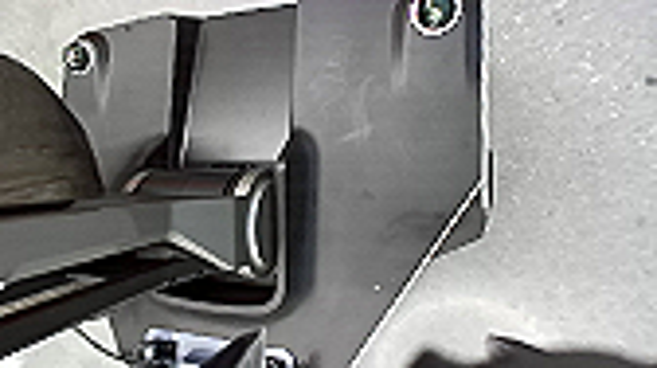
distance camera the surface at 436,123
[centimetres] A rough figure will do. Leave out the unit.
39

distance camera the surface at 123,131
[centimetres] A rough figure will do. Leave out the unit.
52

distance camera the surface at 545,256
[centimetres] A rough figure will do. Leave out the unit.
63

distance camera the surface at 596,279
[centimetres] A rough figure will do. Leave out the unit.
61

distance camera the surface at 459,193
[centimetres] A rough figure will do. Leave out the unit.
38

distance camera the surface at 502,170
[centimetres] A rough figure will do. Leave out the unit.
64

